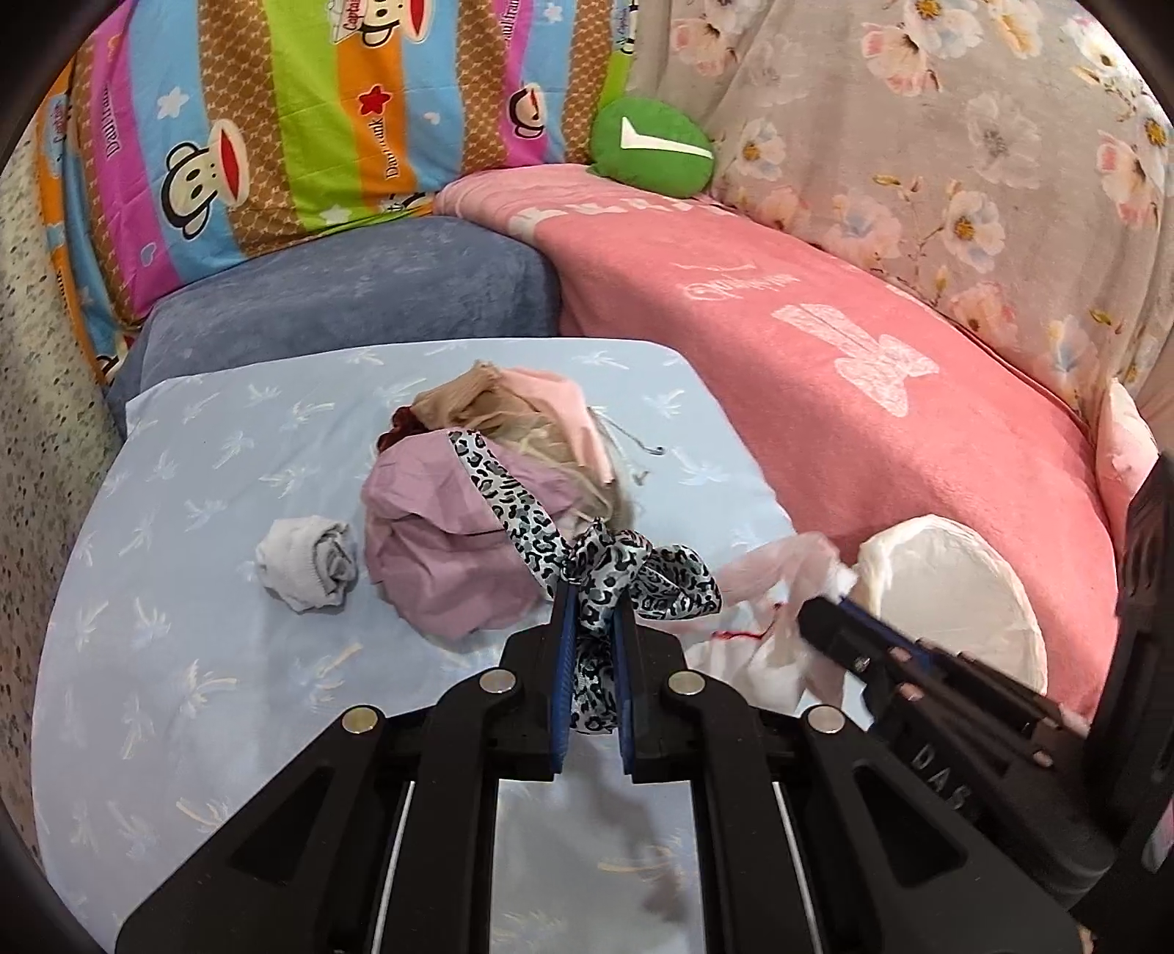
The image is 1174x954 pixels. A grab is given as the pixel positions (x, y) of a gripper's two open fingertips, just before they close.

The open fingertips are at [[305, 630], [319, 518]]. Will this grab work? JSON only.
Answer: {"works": true}

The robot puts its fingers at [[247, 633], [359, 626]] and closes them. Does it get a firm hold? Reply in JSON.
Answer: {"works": false, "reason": "misses"}

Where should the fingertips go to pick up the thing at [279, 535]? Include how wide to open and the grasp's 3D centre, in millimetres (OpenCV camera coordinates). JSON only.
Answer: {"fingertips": [[252, 577], [368, 558]], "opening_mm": 85, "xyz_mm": [-182, 56, 237]}

